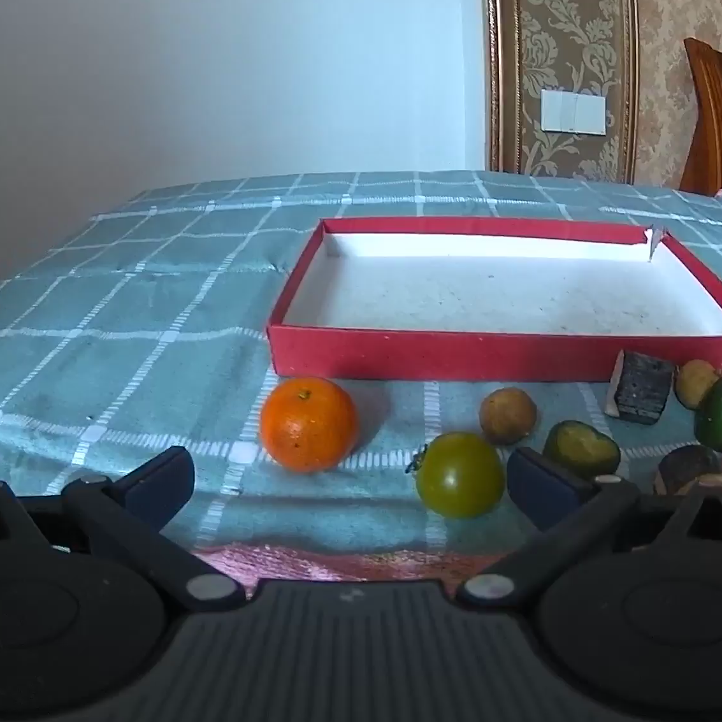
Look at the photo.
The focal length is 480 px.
If the picture were mirrored vertically, on which side of the green tomato at (461, 479) would the orange at (308, 416) show up, left or right?
A: left B: right
=> A
A curtain drawn across the picture starting from the right side would cover which first, the orange at (308, 416) or the green tomato at (461, 479)?
A: the orange B: the green tomato
=> B
